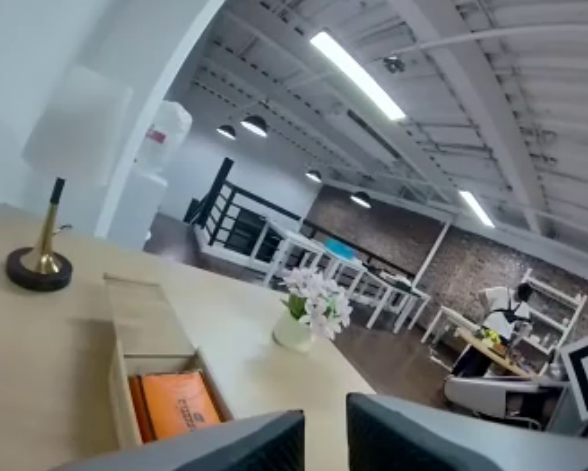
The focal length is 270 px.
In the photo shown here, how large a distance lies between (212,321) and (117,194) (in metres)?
0.981

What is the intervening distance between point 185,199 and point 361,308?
3455 mm

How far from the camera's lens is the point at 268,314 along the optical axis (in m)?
0.772

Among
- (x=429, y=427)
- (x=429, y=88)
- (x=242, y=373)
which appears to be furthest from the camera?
(x=429, y=88)

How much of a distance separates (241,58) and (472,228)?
177.41 inches

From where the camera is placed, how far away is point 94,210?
0.898m

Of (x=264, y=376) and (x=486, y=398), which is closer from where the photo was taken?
(x=486, y=398)

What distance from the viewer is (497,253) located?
360.8cm

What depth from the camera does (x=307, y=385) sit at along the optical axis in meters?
0.514

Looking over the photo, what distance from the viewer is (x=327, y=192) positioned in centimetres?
511.0

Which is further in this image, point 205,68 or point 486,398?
point 205,68

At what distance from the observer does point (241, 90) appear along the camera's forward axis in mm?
4493

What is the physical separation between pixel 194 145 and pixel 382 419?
5.124m

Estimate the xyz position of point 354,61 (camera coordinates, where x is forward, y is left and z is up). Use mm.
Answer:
(1875, -427, 1335)

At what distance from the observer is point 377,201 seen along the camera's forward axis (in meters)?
4.780

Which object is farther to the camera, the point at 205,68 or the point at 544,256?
the point at 205,68

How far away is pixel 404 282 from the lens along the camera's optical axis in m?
3.575

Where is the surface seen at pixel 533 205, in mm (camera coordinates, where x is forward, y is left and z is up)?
(2670, -2972, 472)

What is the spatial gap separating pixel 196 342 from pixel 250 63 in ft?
14.265

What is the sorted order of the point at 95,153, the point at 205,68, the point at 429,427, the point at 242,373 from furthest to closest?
the point at 205,68 → the point at 242,373 → the point at 95,153 → the point at 429,427

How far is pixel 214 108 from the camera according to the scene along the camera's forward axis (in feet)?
15.126

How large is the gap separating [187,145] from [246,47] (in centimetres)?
195.9

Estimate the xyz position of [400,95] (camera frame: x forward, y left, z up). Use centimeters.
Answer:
(276.0, -115.4, 159.7)
